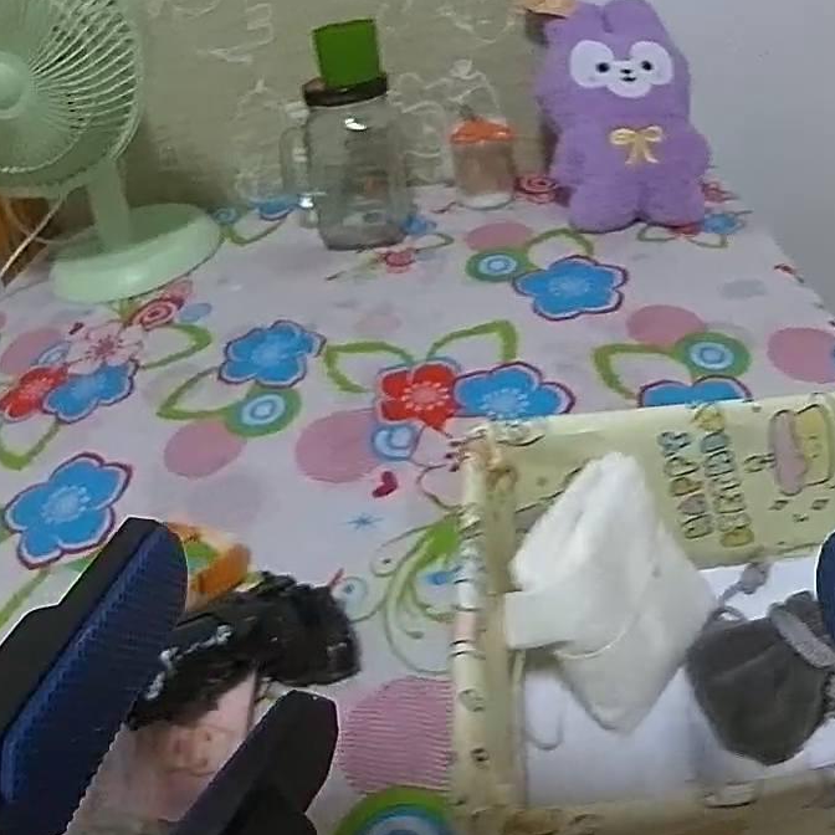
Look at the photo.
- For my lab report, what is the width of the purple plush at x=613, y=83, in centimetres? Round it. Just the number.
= 12
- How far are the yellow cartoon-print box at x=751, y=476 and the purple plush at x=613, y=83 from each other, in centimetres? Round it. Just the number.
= 42
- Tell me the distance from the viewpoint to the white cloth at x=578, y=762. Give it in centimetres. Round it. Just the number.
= 24
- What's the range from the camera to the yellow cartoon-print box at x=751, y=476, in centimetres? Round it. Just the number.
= 28
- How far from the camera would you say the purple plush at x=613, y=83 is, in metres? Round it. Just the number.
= 0.62
